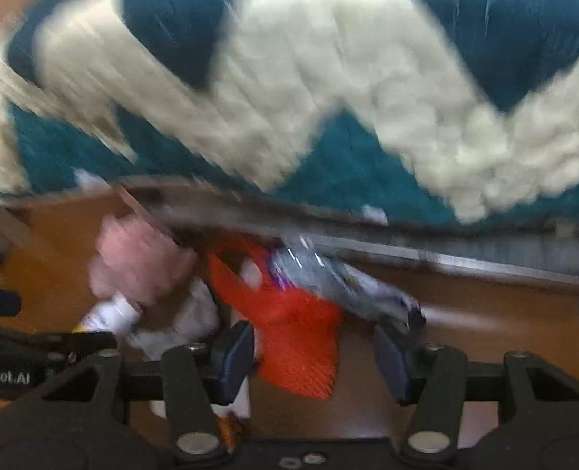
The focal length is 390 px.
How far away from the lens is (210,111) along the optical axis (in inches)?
8.53

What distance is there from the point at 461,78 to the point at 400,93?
3.0cm

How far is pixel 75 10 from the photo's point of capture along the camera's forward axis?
19.8 centimetres

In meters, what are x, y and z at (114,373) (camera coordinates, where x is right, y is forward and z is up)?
(-0.040, 0.078, -0.031)

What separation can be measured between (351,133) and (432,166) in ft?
0.162

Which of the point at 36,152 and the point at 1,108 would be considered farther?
the point at 36,152

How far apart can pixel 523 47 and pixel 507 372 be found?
0.126 m

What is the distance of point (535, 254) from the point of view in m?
0.340

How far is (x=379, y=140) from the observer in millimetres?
200

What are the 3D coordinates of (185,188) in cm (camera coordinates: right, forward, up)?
(-12.5, 45.8, 5.5)

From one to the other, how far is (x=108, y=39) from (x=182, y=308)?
15.38 inches

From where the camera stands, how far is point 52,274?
24.64 inches

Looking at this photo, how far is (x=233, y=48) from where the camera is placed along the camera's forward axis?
17.3cm

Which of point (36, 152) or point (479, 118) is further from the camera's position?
point (36, 152)

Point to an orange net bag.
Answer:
[303,333]

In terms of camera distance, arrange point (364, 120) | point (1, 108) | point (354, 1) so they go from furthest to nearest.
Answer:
point (1, 108) → point (364, 120) → point (354, 1)

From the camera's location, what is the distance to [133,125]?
0.255 metres

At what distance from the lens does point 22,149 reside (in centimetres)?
30.7
